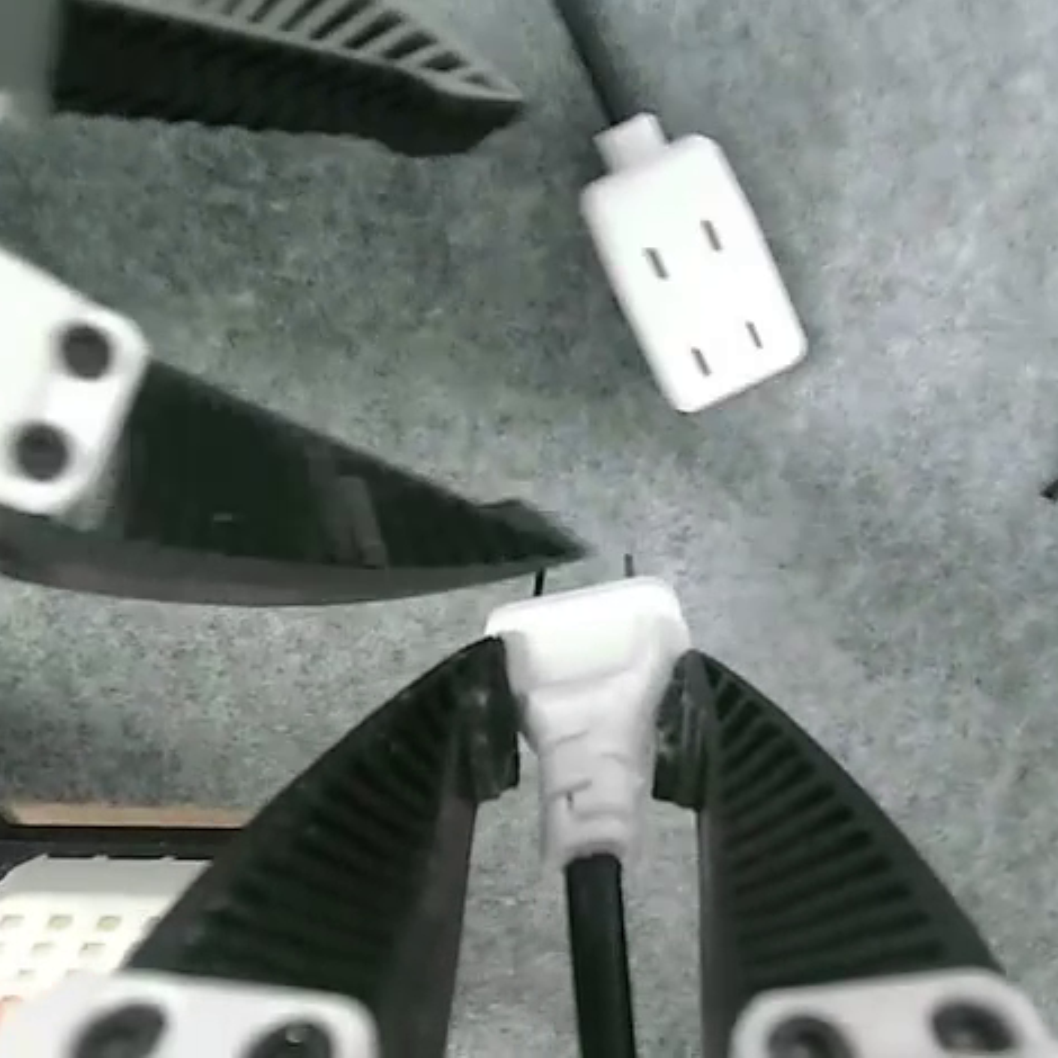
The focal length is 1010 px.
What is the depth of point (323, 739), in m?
0.24
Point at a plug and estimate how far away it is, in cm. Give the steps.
Pixel: (584, 640)
Opposite edges: (577, 591), (638, 833)
Size in pixels = sqrt((638 - 577)^2 + (833 - 591)^2) = 250 px
Actual size ≈ 2.9 cm
Distance from the camera = focal length * actual size / size in pixels = 1010 * 2.9 / 250 = 11.7 cm
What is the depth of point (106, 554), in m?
0.10
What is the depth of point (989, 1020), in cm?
7.2
